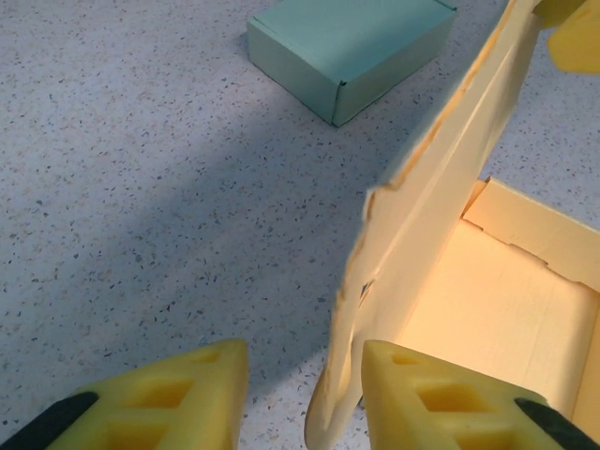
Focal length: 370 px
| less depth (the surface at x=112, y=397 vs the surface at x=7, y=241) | surface at x=112, y=397 |
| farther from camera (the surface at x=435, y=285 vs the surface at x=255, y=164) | surface at x=255, y=164 |
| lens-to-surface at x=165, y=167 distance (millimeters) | 265 |
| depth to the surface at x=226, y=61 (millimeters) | 324 |
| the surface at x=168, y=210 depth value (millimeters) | 248 |
